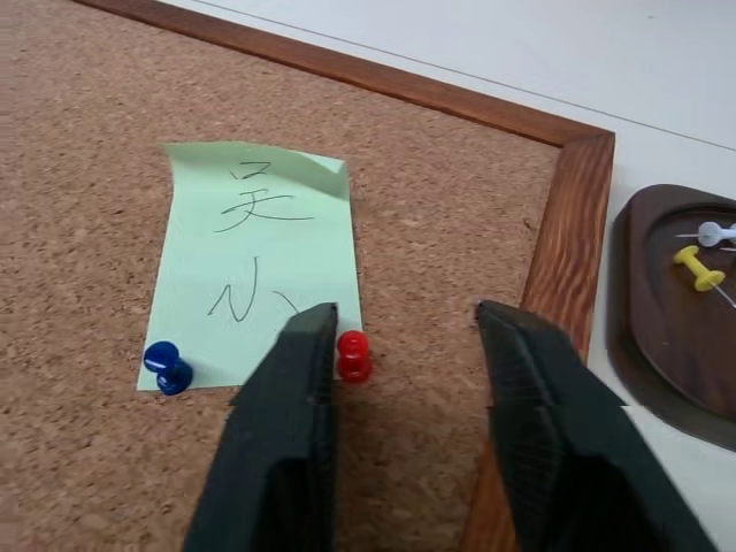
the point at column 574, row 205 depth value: 14.4 cm
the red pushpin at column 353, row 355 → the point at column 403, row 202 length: 6.1 cm
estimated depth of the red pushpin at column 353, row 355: 9.7 cm
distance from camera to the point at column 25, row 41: 18.0 cm
